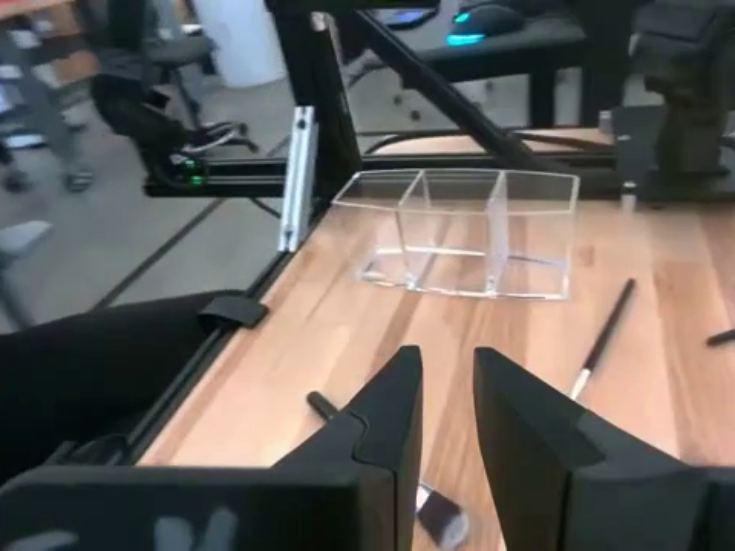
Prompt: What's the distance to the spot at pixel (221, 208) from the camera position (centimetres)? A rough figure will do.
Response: About 258 centimetres from the camera.

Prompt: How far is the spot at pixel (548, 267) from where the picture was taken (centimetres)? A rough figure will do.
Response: The spot at pixel (548, 267) sits about 40 centimetres away.

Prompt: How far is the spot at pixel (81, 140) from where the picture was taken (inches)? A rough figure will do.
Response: The spot at pixel (81, 140) sits about 156 inches away.

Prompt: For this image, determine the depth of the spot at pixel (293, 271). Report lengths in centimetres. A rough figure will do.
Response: Roughly 47 centimetres.

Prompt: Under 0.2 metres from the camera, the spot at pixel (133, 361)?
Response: no

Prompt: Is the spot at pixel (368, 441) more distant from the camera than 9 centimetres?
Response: no

